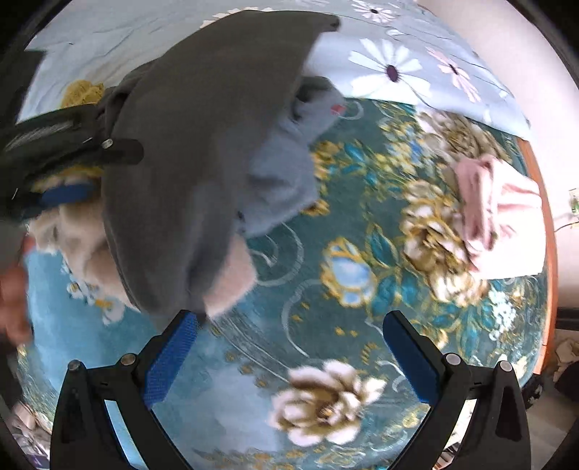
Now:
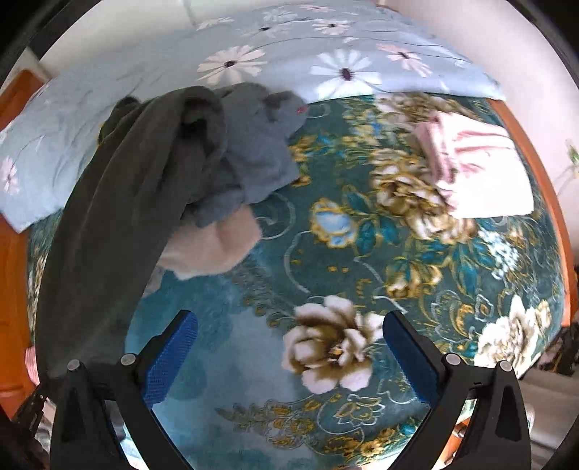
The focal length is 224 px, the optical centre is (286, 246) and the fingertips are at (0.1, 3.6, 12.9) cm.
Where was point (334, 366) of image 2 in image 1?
[323, 425]
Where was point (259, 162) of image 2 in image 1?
[271, 178]
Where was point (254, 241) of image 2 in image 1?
[246, 284]
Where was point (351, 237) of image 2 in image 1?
[368, 294]
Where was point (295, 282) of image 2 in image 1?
[292, 342]
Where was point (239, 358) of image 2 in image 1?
[220, 412]
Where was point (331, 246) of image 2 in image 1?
[343, 304]
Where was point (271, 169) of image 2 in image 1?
[286, 190]
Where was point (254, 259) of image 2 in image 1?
[243, 308]
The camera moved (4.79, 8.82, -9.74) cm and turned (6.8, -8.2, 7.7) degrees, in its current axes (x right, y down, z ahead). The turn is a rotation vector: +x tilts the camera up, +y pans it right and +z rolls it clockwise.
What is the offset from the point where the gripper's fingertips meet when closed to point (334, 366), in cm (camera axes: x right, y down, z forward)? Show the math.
Match in image 1: (323, 425)
Lens distortion: too large to triangulate
Estimated depth ≈ 29.1 cm
Right of the camera ≈ 7.1 cm
Down from the camera ≈ 17.9 cm
From the fingertips = (right, down, depth) - fingertips = (7.1, 17.9, 29.1) - (0.1, 3.6, 12.9) = (7.0, 14.3, 16.2) cm
Between the fingers? no
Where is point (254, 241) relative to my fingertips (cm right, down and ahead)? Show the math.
Match in image 1: (246, 284)
Lens distortion: small
Corrected for the turn = (246, 284) rotated by (-6.8, 8.2, -7.7) degrees = (285, 314)
Shift in y = 314 - 241 = 73 px
Pixels from centre = 314 - 246 = 68 px
Depth = (focal length · move down - pixels from centre · move ahead) / shift = (224 · 8.82 - 68 · (-9.74)) / 73 = (1975.68 - (-662.32)) / 73 = 2638 / 73 = 36.1 cm
Right of the camera = (x - centre x) · depth / focal length = (254 - 286) · 36.1 / 224 = -5.2 cm
Down from the camera = (y - centre y) · depth / focal length = (241 - 246) · 36.1 / 224 = -0.8 cm
From the fingertips = (right, down, depth) - fingertips = (-5.2, -0.8, 36.1) - (0.1, 3.6, 12.9) = (-5.3, -4.4, 23.2) cm
Between the fingers? no
